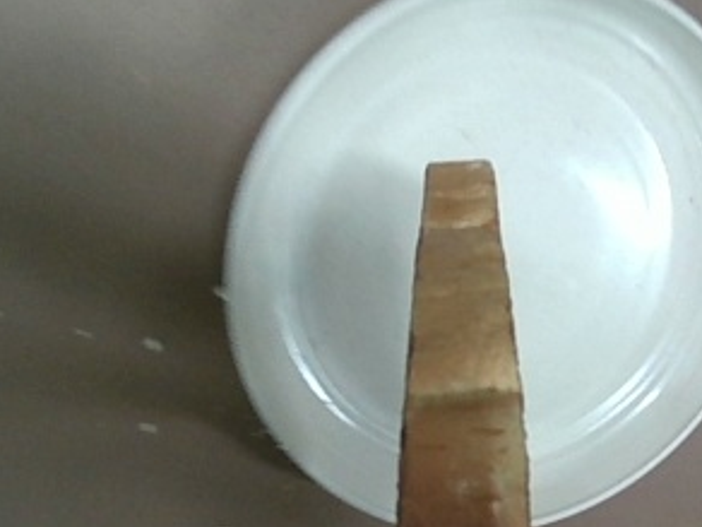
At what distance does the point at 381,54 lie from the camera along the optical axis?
283 mm

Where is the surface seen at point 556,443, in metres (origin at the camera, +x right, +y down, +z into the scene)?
(0.079, 0.070, 0.350)

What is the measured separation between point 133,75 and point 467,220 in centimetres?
13.9

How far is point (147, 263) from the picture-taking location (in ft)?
0.99

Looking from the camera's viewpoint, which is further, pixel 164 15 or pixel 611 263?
pixel 611 263

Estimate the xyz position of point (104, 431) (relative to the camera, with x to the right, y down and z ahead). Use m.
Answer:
(-0.077, 0.055, 0.314)

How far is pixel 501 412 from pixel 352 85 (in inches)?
6.63

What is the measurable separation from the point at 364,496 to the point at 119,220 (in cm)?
11.9

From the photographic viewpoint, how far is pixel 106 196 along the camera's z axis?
0.29m

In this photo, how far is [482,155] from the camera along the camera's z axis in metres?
0.31

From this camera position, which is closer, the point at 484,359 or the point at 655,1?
the point at 484,359

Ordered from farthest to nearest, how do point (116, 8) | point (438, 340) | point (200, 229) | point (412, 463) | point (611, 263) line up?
point (611, 263), point (200, 229), point (116, 8), point (438, 340), point (412, 463)

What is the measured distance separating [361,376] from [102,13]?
131 mm

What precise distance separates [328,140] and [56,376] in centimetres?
11.1

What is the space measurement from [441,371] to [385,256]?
162 mm

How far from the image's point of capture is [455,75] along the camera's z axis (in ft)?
0.97

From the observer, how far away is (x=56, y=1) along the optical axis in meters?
0.28

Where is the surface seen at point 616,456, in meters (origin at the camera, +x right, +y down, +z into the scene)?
(0.104, 0.075, 0.350)

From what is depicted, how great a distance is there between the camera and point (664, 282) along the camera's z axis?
34.4 centimetres

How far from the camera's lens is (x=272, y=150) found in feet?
0.92

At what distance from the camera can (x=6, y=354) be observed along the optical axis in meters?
0.30

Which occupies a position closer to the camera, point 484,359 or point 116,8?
point 484,359

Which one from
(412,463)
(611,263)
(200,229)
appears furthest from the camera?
(611,263)
